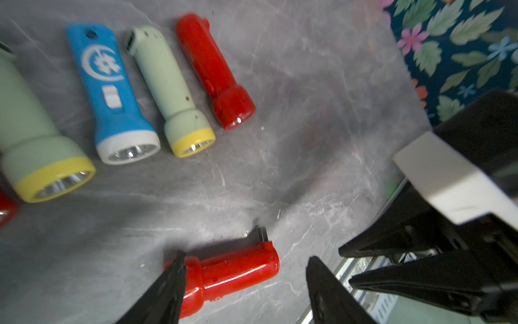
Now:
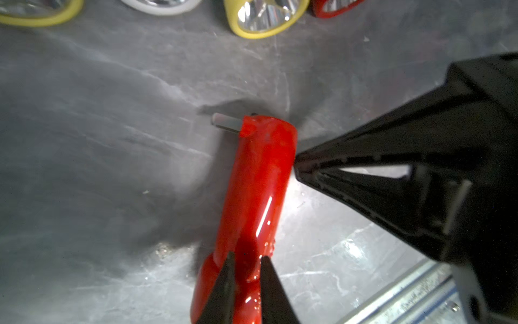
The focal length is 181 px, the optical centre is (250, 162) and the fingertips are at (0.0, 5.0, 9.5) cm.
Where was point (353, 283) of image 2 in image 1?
[303, 284]
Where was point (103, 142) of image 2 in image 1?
[111, 242]
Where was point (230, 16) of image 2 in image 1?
[176, 154]
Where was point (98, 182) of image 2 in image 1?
[111, 268]
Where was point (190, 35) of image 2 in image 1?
[155, 164]
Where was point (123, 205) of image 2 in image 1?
[129, 278]
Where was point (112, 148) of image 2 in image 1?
[117, 245]
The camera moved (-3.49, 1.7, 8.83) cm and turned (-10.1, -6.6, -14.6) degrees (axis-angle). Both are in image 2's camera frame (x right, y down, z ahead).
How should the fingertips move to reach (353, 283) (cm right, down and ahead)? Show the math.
Match in image 1: (303, 284)
Lens distortion: small
Corrected for the turn = (303, 284) rotated by (10.1, 6.6, 14.6) degrees = (293, 256)
Shift in x = 293 − 353 = -60 px
Pixels from centre = 293 − 250 = 43 px
Depth = (focal length × move right − pixels from centre × move ahead) / shift = (181 × (-3.49) − 43 × 8.83) / (-60) = (-631.69 − 379.69) / (-60) = -1011.38 / (-60) = 16.9 cm
Right of the camera ≈ 9.7 cm
Down from the camera ≈ 10.6 cm
From the fingertips = (right, down, depth) − fingertips = (9.7, 10.6, 16.9) − (0.0, 5.0, 9.5) = (9.7, 5.6, 7.4) cm
Is that point where the fingertips would close? no
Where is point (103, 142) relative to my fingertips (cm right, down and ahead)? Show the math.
Match in image 1: (111, 242)
Lens distortion: small
Corrected for the turn = (111, 242) rotated by (10.1, 6.6, 14.6) degrees = (137, 172)
Shift in x = 137 − 103 = 34 px
Pixels from centre = 137 − 250 = -113 px
Depth = (focal length × move right − pixels from centre × move ahead) / shift = (181 × (-3.49) − (-113) × 8.83) / 34 = (-631.69 − (-997.79)) / 34 = 366.1 / 34 = 10.8 cm
Right of the camera = (x − centre x) × depth / focal length = (103 − 250) × 10.8 / 181 = -8.8 cm
Down from the camera = (y − centre y) × depth / focal length = (142 − 162) × 10.8 / 181 = -1.2 cm
From the fingertips = (right, down, depth) − fingertips = (-8.8, -1.2, 10.8) − (0.0, 5.0, 9.5) = (-8.8, -6.2, 1.3) cm
Is that point where the fingertips would close? no
